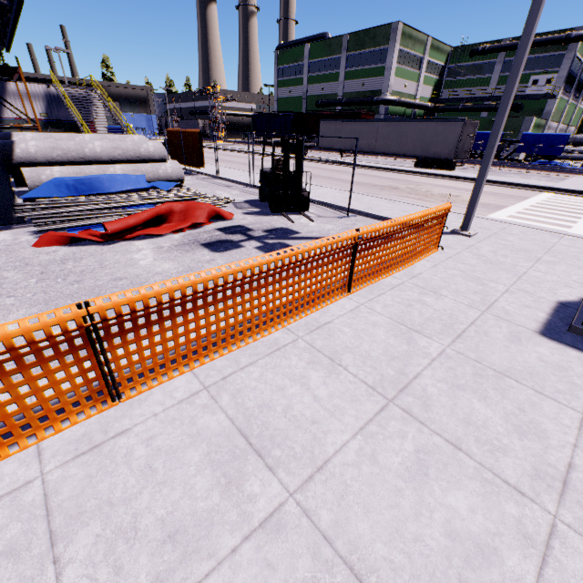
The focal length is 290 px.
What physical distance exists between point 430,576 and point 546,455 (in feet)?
4.75

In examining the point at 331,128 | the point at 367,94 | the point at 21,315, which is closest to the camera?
the point at 21,315

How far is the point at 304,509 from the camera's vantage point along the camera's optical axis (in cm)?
194

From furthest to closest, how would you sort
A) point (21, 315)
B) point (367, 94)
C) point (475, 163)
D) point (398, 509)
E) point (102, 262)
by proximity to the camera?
point (367, 94)
point (475, 163)
point (102, 262)
point (21, 315)
point (398, 509)

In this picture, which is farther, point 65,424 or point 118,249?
point 118,249

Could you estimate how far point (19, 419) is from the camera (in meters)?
2.45

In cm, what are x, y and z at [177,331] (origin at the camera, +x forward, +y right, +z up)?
(279, -109, -38)

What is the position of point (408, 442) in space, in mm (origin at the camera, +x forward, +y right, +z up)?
(2391, 960, -1236)

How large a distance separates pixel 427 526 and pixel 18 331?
2.97m

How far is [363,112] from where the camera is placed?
38.7 metres

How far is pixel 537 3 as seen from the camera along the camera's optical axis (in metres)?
5.54

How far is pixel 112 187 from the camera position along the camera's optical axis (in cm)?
1003

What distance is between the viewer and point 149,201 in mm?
8938

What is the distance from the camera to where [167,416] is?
2.52m

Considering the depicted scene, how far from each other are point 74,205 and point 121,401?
770 centimetres

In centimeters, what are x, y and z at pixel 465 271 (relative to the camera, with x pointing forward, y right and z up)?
(550, 328, 37)

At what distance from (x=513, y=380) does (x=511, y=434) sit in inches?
30.7

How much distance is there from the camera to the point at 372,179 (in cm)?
1853

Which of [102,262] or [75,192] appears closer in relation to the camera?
[102,262]

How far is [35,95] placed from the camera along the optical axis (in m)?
23.3

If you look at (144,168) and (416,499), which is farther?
(144,168)

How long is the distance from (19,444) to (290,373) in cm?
222

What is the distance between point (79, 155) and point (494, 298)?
13873 millimetres
